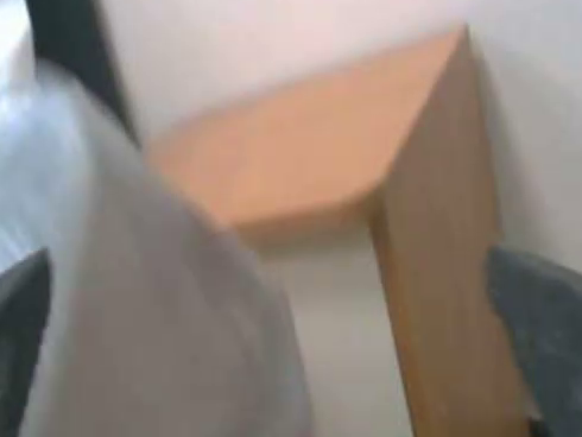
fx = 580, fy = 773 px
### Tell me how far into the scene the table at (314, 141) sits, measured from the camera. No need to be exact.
Estimated at 50 cm.

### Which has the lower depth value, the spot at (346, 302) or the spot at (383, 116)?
The spot at (346, 302) is nearer.

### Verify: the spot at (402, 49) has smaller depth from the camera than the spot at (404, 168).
no

